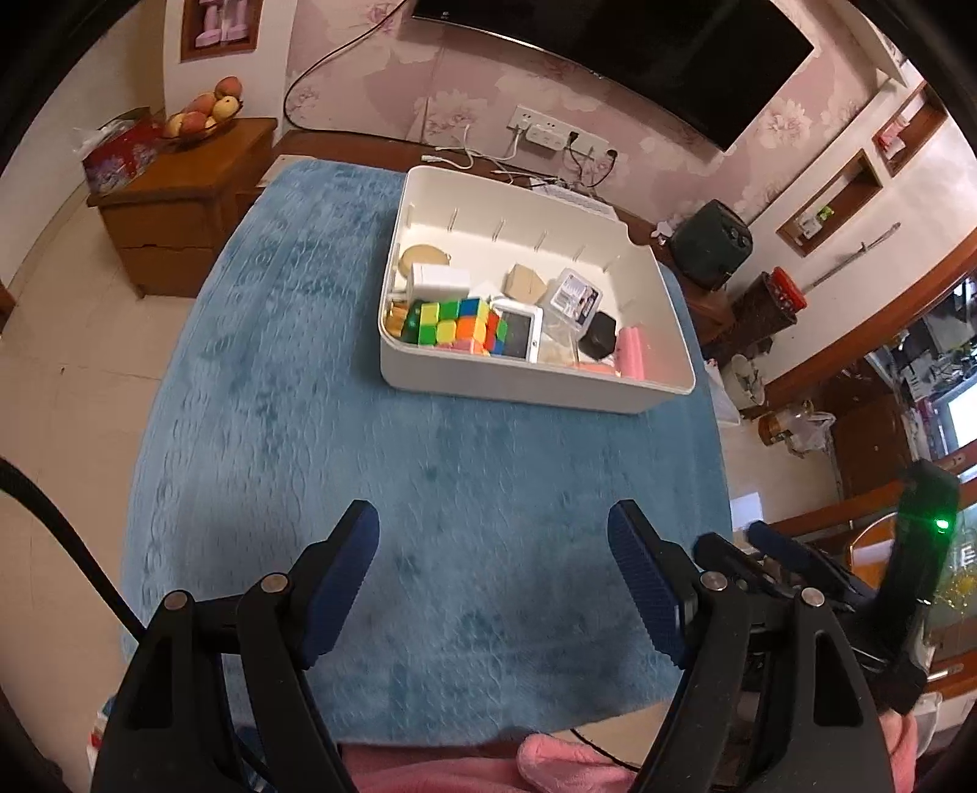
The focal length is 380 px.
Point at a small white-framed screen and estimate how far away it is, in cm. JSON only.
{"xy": [519, 332], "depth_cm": 35.2}
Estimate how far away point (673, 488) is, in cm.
39.4
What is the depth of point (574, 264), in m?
0.48
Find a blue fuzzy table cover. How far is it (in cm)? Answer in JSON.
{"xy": [427, 463], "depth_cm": 31.2}
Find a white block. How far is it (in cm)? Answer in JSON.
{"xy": [437, 281], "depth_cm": 32.4}
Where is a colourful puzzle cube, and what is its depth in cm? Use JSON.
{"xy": [449, 326], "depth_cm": 29.6}
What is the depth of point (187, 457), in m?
0.24
